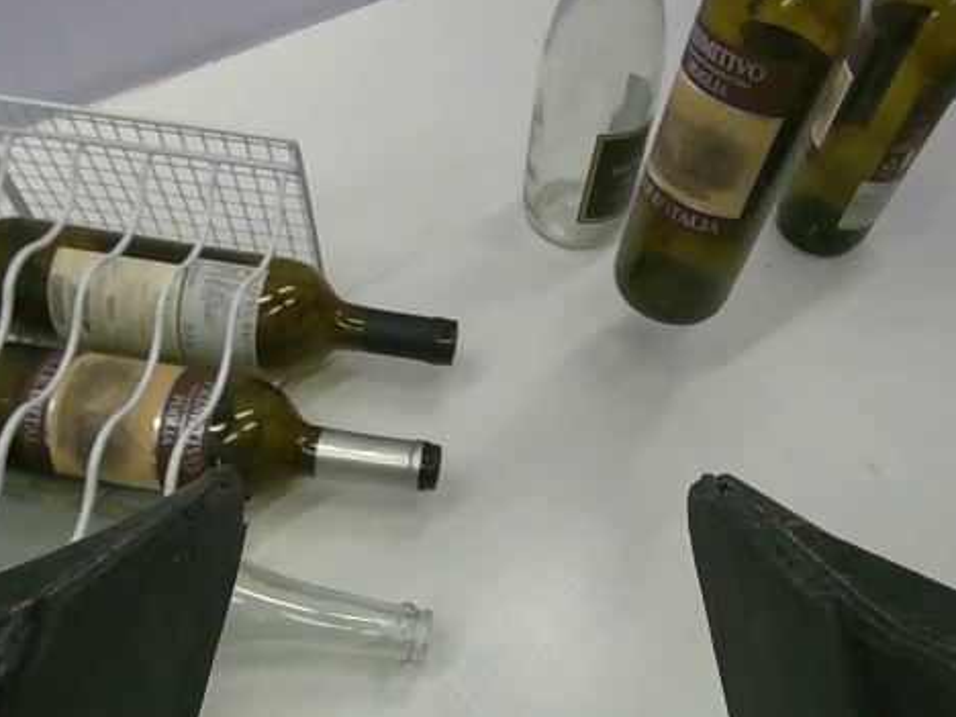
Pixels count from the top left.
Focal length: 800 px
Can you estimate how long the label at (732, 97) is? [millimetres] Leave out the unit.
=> 91
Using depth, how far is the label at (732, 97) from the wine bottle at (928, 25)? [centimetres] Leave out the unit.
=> 18.4
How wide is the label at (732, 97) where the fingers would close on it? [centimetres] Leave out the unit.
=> 5.7
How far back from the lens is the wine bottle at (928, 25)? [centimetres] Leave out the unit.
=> 46.7
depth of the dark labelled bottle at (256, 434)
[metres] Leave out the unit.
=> 0.433
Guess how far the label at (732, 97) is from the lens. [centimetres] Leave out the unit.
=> 37.9
